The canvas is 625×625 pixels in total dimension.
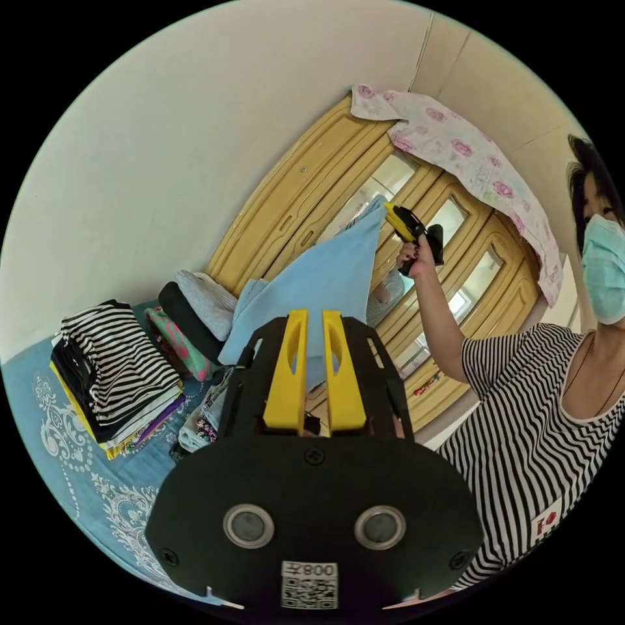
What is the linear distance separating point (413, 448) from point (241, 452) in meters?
0.057

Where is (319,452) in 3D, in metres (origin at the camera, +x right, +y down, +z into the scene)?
(0.001, 0.042, 0.049)

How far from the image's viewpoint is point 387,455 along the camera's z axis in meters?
0.046

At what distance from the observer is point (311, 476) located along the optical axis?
0.042 meters

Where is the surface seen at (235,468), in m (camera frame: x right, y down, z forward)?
(-0.025, 0.047, 0.042)

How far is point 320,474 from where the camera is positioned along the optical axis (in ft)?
0.140

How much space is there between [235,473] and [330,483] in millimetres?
29

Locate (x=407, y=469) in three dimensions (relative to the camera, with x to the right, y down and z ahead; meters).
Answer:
(0.029, 0.048, 0.042)

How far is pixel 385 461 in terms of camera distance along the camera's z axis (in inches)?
1.75

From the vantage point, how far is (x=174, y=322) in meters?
0.655

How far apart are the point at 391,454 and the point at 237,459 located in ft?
0.162

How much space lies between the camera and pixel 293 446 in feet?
0.162

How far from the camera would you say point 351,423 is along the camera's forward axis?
6.3cm

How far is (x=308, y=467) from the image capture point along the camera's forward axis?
44 mm

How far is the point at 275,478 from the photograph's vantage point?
0.041m
